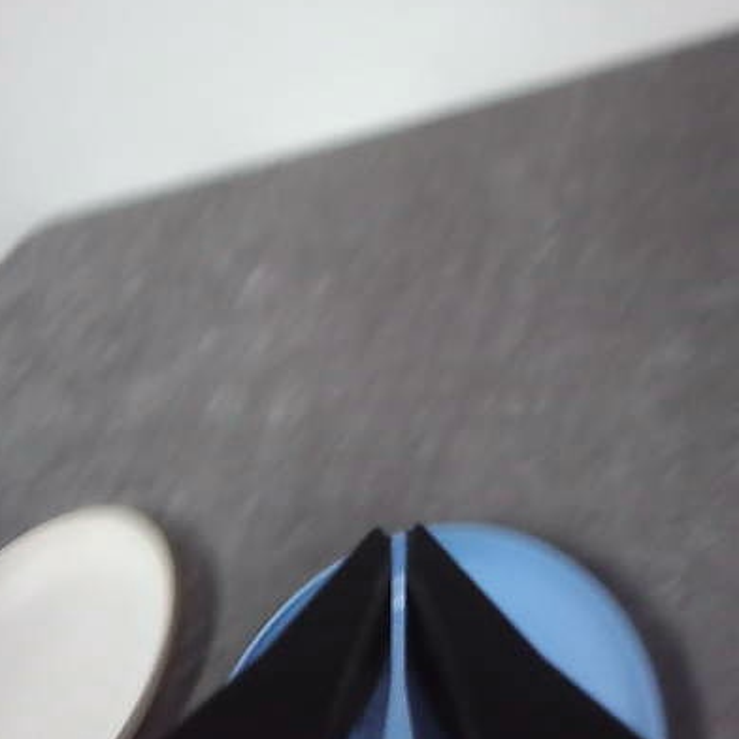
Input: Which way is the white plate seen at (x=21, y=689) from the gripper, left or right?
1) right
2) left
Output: 2
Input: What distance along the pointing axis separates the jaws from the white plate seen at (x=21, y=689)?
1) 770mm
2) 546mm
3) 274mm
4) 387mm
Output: 3
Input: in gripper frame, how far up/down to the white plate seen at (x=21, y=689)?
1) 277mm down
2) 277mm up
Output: 1
